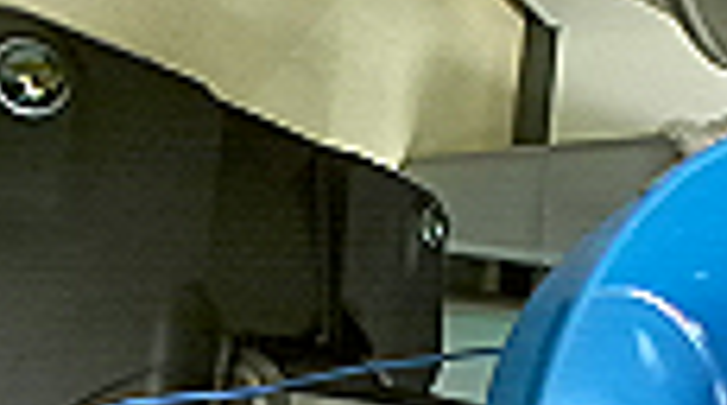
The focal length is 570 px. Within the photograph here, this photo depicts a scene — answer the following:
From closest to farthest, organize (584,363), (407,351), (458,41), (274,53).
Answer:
(584,363) → (407,351) → (274,53) → (458,41)

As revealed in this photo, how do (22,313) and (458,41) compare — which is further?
(458,41)

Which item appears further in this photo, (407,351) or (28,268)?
(407,351)

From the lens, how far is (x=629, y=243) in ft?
0.52

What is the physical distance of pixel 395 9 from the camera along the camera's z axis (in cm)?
120.2

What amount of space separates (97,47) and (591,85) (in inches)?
51.14

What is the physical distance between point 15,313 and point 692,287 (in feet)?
1.41

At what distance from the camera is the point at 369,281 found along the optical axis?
28.33 inches

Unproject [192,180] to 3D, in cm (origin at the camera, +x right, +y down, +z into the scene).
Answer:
(-15.3, -1.9, 52.4)

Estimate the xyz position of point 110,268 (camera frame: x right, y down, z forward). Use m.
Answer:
(-0.202, 0.054, 0.465)

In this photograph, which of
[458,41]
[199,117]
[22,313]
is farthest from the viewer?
[458,41]

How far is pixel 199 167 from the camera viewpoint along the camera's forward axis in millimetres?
529

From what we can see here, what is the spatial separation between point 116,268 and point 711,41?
2.255 ft

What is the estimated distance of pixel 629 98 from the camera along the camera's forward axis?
1416 mm

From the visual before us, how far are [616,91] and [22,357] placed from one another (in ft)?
4.61

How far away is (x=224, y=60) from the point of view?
0.92 m

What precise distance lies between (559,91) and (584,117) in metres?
0.10

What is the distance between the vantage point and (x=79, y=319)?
0.44 metres

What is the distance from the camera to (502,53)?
1518 millimetres

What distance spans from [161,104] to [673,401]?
45.9 cm

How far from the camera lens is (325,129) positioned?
1.07m

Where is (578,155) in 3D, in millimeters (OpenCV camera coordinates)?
(363, -80, 959)
